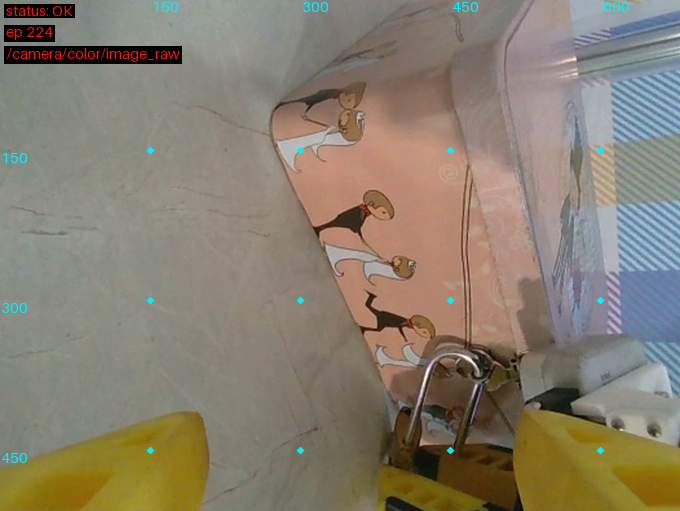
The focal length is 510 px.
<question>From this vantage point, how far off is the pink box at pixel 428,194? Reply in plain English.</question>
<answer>Depth: 16.4 centimeters.</answer>
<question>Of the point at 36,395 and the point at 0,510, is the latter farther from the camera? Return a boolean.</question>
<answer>False</answer>
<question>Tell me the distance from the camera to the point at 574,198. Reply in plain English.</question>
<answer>Roughly 23.1 centimeters from the viewpoint.</answer>
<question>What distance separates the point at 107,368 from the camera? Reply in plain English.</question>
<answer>Its depth is about 13.0 centimeters.</answer>
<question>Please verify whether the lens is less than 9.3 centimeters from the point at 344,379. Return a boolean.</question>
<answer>False</answer>
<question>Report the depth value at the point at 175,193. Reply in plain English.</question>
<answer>Close to 14.9 centimeters.</answer>
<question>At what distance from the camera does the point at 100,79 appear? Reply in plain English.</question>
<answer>13.0 centimeters from the camera.</answer>
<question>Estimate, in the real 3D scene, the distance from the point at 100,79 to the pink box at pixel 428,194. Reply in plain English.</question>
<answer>That's roughly 10.0 centimeters.</answer>
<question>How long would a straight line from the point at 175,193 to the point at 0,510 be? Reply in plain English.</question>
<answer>Approximately 10.0 centimeters.</answer>
